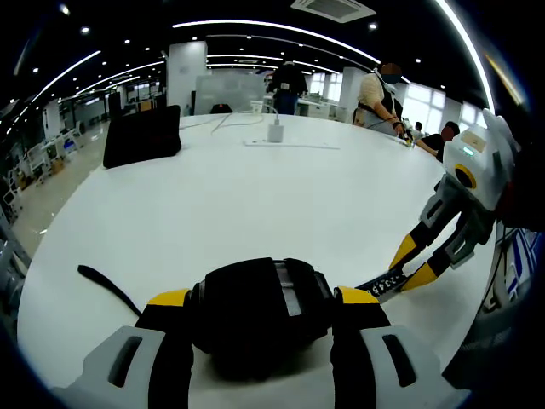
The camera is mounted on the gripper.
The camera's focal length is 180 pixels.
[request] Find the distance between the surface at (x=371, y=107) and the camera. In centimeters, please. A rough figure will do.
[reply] Roughly 111cm.
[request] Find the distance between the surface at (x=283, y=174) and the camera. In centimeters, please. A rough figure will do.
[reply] Roughly 35cm.
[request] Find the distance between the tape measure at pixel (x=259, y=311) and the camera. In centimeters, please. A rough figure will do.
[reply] Roughly 7cm.
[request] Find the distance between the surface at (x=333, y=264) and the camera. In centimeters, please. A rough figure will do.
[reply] Roughly 19cm.
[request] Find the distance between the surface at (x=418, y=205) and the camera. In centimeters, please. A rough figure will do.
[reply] Roughly 32cm.
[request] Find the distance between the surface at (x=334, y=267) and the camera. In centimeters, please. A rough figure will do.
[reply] Roughly 19cm.
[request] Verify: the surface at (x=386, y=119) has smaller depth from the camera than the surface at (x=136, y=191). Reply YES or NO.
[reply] NO.
